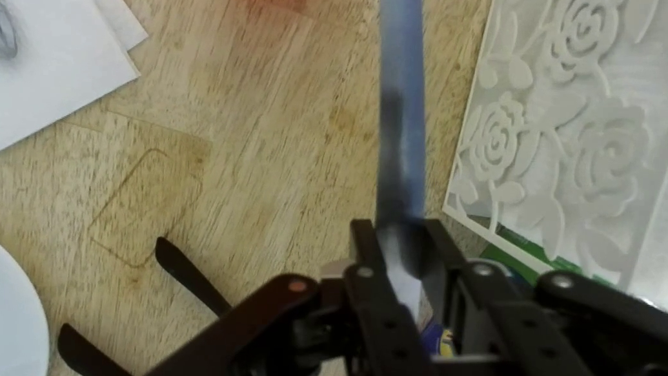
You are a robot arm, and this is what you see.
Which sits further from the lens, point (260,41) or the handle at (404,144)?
point (260,41)
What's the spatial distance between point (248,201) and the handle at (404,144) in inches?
6.1
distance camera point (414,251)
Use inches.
6.6
